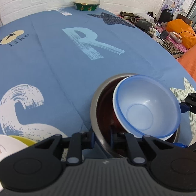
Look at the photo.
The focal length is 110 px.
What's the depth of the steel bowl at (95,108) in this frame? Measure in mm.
about 140 mm
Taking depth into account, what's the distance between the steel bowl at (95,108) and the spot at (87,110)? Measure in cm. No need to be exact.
about 5 cm
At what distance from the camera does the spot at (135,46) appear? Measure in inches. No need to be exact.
about 13 in
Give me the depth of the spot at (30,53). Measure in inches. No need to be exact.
about 9 in
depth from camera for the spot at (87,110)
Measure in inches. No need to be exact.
about 7 in
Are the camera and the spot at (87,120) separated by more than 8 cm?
yes
